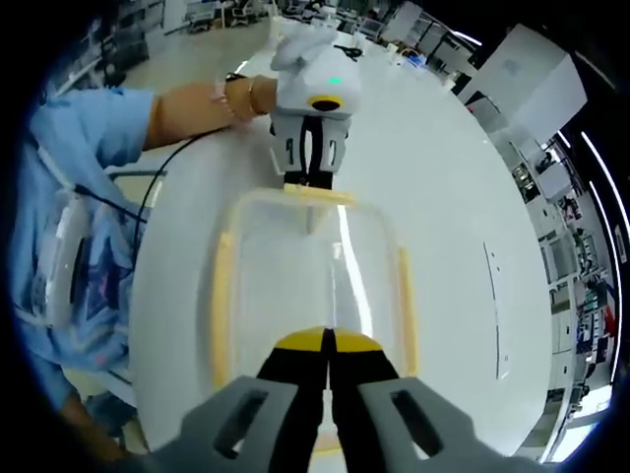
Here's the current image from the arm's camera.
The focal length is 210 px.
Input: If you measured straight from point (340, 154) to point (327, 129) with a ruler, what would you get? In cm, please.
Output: about 3.0 centimetres
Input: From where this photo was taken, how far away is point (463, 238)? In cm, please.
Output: about 32.4 centimetres
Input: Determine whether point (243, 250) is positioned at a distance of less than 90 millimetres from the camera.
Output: no
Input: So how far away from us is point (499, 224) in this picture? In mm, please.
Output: about 414 millimetres
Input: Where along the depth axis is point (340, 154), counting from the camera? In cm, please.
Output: about 20.5 centimetres
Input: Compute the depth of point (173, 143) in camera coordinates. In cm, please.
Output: about 22.6 centimetres
